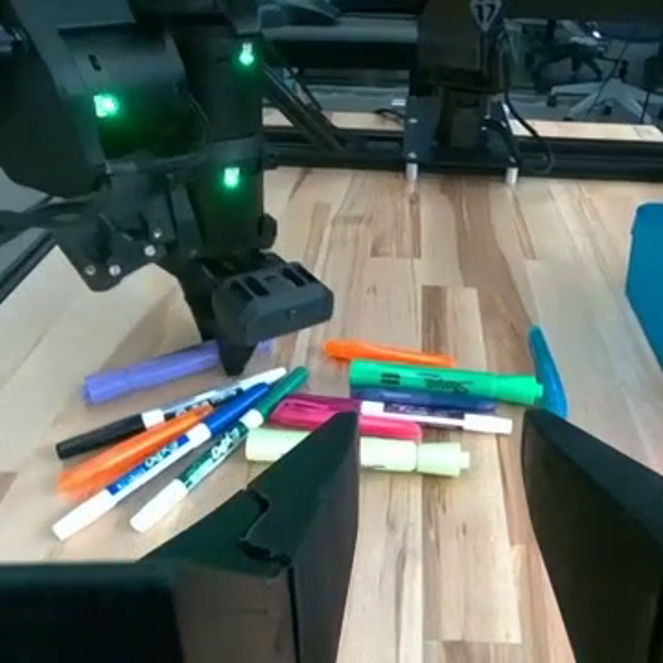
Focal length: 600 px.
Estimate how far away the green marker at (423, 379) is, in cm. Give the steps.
Real span ≈ 12.1 cm
Edge pixels: (350, 373), (542, 391)
Span in pixels = √((542 − 350)² + (391 − 373)²) = 193 px
Depth = focal length × real span ÷ span in pixels = 600 × 12.1 ÷ 193 = 37.6 cm
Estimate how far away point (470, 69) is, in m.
0.577
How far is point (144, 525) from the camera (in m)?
0.296
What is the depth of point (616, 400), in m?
0.383
